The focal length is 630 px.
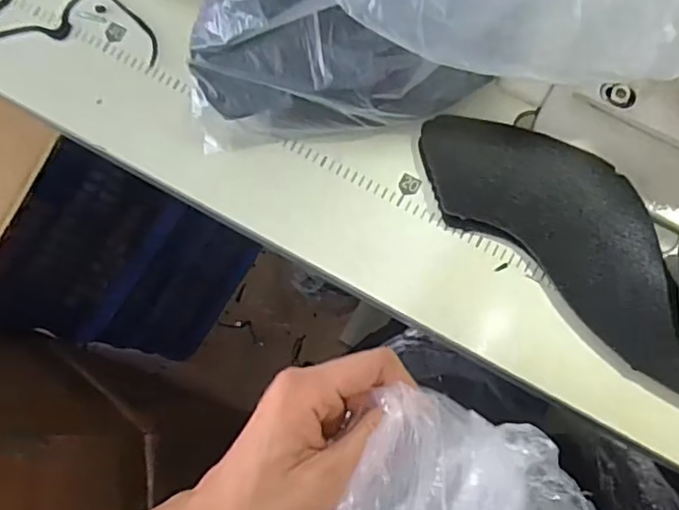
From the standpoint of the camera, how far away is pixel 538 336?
12.82 inches

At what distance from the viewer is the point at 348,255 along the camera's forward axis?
351 millimetres

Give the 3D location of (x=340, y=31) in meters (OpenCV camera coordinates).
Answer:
(0.004, -0.104, 0.316)

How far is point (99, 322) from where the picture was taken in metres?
0.875

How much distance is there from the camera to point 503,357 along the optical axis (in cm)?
32.8

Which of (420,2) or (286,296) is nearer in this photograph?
(420,2)

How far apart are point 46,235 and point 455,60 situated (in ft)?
1.803

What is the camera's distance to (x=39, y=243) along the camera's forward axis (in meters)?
0.702

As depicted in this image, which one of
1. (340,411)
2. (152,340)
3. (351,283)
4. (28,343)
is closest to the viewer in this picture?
(340,411)

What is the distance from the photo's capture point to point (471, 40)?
284 mm

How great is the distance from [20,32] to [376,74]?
9.26 inches

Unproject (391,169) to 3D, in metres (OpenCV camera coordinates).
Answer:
(0.032, -0.046, 0.359)

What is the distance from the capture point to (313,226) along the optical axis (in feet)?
1.173

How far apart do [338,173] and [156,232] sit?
0.570m

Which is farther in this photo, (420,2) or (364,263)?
(364,263)

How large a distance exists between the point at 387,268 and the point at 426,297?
0.027m

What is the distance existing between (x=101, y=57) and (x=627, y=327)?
0.337 meters

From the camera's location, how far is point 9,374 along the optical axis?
629mm

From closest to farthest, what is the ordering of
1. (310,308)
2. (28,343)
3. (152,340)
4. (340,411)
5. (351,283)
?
1. (340,411)
2. (351,283)
3. (28,343)
4. (152,340)
5. (310,308)

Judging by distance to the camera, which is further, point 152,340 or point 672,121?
point 152,340

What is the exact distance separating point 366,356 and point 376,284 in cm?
5.6

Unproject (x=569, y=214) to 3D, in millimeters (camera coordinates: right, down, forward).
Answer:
(125, -21, 327)

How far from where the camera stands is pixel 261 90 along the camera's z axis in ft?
1.132
